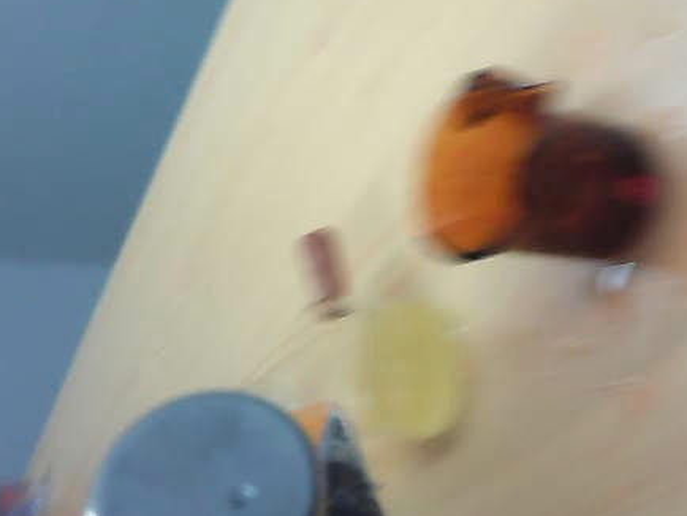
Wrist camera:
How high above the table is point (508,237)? 5.9cm
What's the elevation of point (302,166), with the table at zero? 0.0cm
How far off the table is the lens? 21.2cm
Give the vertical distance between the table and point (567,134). 4.1cm
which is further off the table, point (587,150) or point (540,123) Point (540,123)
